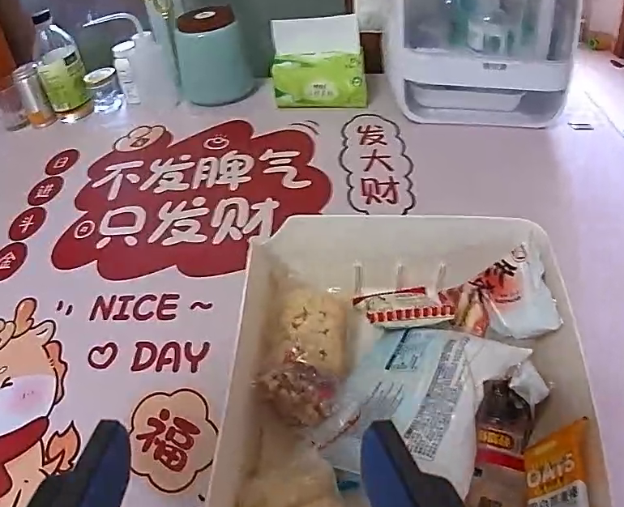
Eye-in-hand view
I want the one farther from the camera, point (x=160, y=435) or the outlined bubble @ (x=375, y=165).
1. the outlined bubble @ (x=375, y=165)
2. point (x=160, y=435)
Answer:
1.
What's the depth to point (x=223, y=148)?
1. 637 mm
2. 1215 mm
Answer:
1.
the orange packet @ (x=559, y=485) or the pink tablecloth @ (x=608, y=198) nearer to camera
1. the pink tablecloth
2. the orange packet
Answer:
2.
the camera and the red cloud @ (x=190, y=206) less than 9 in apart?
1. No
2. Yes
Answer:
1.
